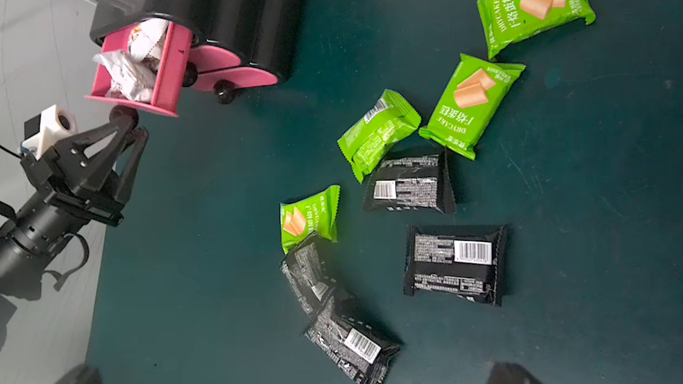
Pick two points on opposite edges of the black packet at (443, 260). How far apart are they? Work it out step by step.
Actual size ≈ 7.2 cm
Edge pixels: (406, 257), (503, 265)
Size in pixels = √((503 - 406)² + (265 - 257)²) = 97 px
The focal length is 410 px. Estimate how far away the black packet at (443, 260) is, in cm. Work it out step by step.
Depth = focal length × actual size / size in pixels = 410 × 7.2 / 97 = 30.4 cm
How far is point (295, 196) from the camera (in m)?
0.461
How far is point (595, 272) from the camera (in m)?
0.267
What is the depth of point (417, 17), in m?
0.403
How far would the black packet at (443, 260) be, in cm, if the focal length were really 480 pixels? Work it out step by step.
Depth = focal length × actual size / size in pixels = 480 × 7.2 / 97 = 35.6 cm
